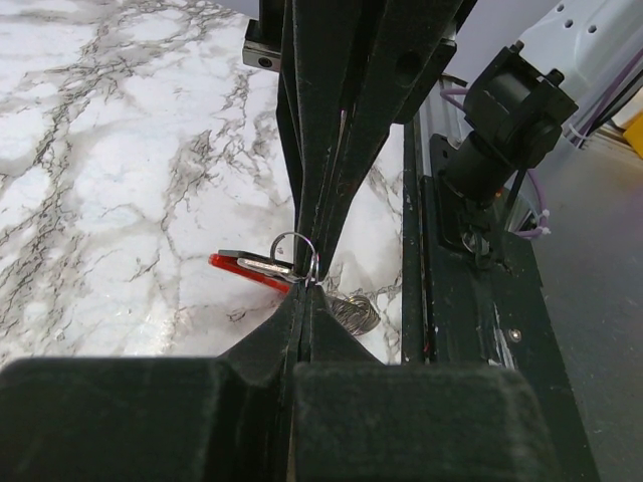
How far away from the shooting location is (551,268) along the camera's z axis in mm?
416

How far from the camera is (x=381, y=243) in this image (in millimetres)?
359

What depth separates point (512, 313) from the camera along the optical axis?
352 millimetres

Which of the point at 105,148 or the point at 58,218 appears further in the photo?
the point at 105,148

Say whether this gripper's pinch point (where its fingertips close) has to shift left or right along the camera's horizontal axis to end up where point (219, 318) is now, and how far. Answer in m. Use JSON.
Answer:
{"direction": "left", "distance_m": 0.063}

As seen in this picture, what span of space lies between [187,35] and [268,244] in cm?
33.3

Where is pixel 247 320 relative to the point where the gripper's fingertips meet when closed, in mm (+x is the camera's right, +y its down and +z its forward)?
(-46, 32, 118)

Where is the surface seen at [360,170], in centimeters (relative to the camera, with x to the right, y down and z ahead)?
(1.2, -2.5, 12.9)

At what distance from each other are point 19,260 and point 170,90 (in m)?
0.234

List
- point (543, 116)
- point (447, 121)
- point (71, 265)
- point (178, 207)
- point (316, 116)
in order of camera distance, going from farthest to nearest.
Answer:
point (447, 121) > point (543, 116) > point (178, 207) > point (71, 265) > point (316, 116)

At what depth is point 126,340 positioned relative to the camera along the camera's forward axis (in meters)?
0.234

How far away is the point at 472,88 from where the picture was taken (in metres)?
0.372

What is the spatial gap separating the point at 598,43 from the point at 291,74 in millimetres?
294

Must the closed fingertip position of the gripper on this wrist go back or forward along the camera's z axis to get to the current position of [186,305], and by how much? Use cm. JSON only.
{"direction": "forward", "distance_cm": 11.1}

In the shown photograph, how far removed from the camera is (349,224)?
0.362 metres

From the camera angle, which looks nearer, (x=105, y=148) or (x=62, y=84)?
(x=105, y=148)

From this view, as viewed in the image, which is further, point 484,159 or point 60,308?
point 484,159

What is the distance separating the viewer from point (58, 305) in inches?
9.19

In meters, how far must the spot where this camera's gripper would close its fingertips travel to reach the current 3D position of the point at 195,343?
0.129

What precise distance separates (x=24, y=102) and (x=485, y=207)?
1.478 ft

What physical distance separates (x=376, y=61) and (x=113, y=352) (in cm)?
21.3

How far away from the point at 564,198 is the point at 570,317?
0.218 m

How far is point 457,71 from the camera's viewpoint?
65.5 centimetres

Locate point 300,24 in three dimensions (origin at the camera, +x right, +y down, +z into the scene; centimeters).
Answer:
(-0.6, -6.1, 10.7)

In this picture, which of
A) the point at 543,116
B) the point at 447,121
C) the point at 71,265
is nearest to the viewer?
the point at 71,265

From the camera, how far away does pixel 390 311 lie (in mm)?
313

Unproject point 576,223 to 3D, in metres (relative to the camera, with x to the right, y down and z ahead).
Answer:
(0.319, -0.028, 0.494)
